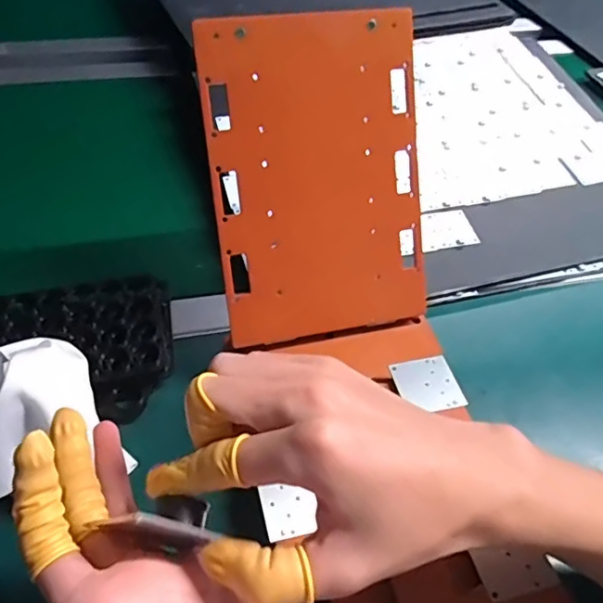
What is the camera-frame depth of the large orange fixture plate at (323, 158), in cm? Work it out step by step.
Edges: (297, 14), (314, 337)
Actual span across the view ~ 24.6 cm
Span in pixels = sqrt((314 - 297)**2 + (337 - 14)**2) = 323 px
Focal length ~ 530 px
Depth = focal length * actual span / span in pixels = 530 * 24.6 / 323 = 40.4 cm
